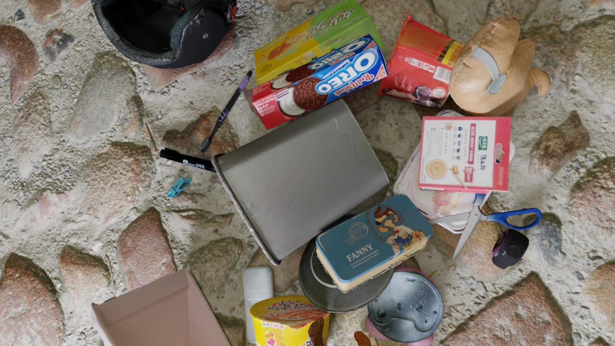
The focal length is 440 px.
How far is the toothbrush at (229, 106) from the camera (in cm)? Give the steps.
Edges: (250, 70), (200, 152)
True size across the view ≈ 18.8 cm
Apparent size = √((250 − 200)² + (152 − 70)²) = 96 px
Depth = focal length × true size / apparent size = 440 × 18.8 / 96 = 86.2 cm
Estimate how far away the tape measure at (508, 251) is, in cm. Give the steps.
Edges: (518, 231), (499, 267)
True size across the view ≈ 6.5 cm
Apparent size = √((518 − 499)² + (267 − 231)²) = 41 px
Depth = focal length × true size / apparent size = 440 × 6.5 / 41 = 69.8 cm
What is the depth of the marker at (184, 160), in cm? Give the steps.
Edges: (160, 151), (214, 167)
True size across the view ≈ 11.2 cm
Apparent size = √((214 − 160)² + (167 − 151)²) = 56 px
Depth = focal length × true size / apparent size = 440 × 11.2 / 56 = 88.0 cm
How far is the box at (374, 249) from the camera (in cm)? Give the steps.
Edges: (324, 269), (424, 216)
True size across the view ≈ 17.3 cm
Apparent size = √((424 − 324)² + (269 − 216)²) = 113 px
Depth = focal length × true size / apparent size = 440 × 17.3 / 113 = 67.4 cm
